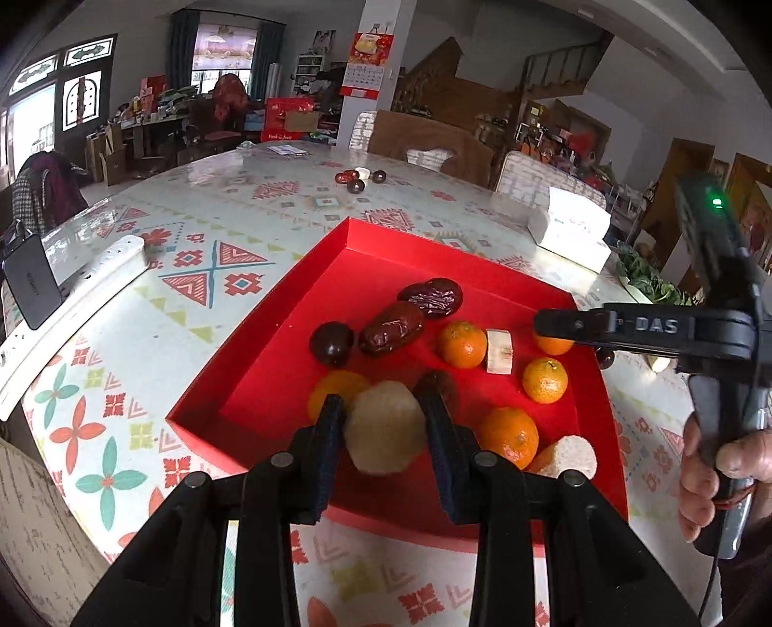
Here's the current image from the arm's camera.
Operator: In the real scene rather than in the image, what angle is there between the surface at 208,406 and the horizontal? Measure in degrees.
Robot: 87 deg
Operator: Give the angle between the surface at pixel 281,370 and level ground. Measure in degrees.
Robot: 0 deg
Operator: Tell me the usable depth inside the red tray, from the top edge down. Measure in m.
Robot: 0.030 m
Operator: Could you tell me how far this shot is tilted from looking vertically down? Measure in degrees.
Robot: 50 deg
